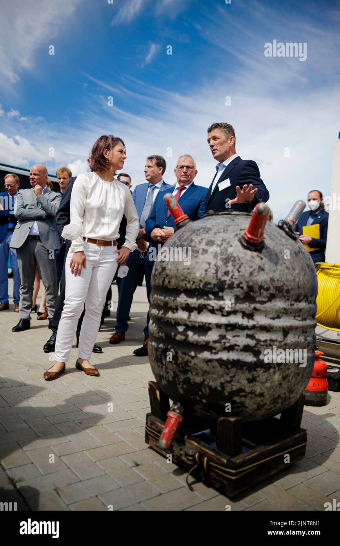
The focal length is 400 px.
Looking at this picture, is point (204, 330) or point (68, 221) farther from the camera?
point (68, 221)

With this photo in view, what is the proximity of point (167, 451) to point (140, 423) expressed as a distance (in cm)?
63

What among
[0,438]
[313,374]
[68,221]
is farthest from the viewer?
[68,221]

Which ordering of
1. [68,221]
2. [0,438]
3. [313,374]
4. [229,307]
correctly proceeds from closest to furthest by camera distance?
[229,307] < [0,438] < [313,374] < [68,221]

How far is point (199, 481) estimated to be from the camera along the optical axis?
237 cm

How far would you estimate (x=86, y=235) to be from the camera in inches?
156

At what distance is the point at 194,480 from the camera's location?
2.36 metres

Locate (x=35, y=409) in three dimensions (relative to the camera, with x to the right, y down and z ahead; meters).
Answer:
(-1.11, 1.13, 3.26)

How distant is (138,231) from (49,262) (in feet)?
6.40

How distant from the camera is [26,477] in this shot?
230 centimetres

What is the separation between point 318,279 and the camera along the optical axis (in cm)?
548

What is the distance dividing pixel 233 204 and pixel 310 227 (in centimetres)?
393

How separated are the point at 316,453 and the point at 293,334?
1.17m

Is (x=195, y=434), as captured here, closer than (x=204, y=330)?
No

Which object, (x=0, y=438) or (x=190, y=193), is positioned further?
(x=190, y=193)

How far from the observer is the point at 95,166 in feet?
13.1

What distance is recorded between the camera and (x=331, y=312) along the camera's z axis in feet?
17.4

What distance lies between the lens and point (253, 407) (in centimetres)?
222

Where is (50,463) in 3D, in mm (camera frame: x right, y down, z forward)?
(-750, 1189, 2471)

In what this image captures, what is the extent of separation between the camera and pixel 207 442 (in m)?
2.76

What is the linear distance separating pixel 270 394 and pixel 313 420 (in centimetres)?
151

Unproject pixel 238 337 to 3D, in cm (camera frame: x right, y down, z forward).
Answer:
(37, 34, 211)
